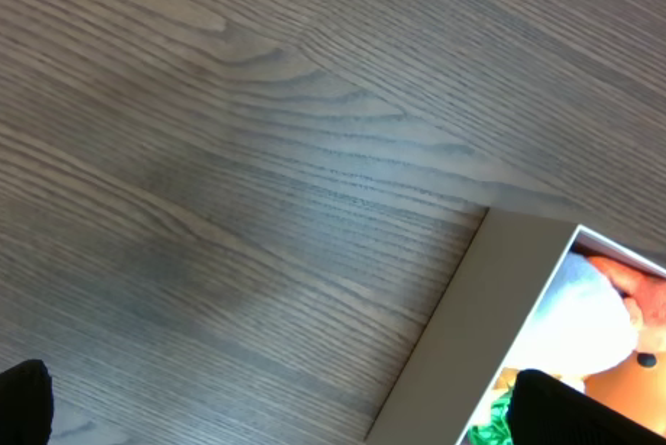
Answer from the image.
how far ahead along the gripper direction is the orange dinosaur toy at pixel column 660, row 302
13.9 centimetres
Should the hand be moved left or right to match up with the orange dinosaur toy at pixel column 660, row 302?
Right
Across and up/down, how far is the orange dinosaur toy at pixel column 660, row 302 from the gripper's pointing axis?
20.7 centimetres right, 8.1 centimetres down
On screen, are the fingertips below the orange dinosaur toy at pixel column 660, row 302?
Yes
